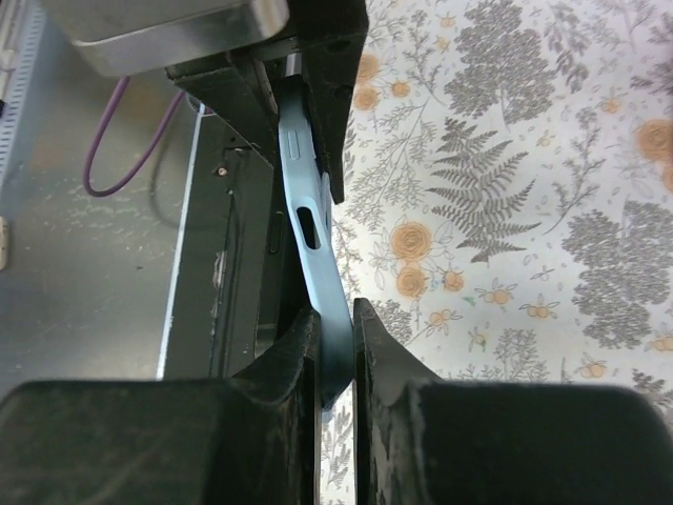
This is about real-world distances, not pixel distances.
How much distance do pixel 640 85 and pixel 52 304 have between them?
0.701m

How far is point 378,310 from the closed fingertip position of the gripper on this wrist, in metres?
0.257

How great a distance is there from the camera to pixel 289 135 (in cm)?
16.4

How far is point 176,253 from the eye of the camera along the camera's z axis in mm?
484

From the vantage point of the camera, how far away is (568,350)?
34.7cm

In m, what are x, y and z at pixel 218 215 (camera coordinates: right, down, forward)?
(-0.142, -0.048, 0.478)

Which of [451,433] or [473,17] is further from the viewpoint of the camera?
[473,17]

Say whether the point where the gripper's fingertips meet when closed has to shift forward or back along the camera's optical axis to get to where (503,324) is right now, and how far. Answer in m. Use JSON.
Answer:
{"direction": "forward", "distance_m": 0.217}

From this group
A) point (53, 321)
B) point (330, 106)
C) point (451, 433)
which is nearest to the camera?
point (451, 433)

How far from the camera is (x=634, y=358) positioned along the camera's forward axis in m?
0.332

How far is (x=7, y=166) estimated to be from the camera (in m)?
0.613

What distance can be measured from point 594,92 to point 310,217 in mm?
379

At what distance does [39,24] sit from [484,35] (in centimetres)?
71.1

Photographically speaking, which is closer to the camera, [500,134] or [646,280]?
[646,280]

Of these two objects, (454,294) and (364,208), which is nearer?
(454,294)

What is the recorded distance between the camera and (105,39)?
7.4 cm

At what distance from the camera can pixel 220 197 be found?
1.584 ft

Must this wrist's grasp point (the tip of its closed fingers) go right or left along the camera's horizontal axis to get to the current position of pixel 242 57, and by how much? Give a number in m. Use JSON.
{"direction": "left", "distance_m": 0.032}

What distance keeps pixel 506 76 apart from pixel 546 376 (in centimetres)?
29.6

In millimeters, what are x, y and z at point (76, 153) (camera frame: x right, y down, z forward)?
(-374, -147, 577)

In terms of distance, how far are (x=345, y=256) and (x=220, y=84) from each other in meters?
0.297

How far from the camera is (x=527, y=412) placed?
3.2cm

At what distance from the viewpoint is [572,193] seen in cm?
37.5

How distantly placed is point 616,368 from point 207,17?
38.5cm

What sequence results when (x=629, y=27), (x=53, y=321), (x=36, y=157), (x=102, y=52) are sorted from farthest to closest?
1. (x=36, y=157)
2. (x=53, y=321)
3. (x=629, y=27)
4. (x=102, y=52)

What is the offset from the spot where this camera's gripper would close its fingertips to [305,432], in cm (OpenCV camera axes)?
(-0.5, 1.4, -7.2)

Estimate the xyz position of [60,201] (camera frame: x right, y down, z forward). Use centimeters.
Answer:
(-38.7, -7.7, 56.3)
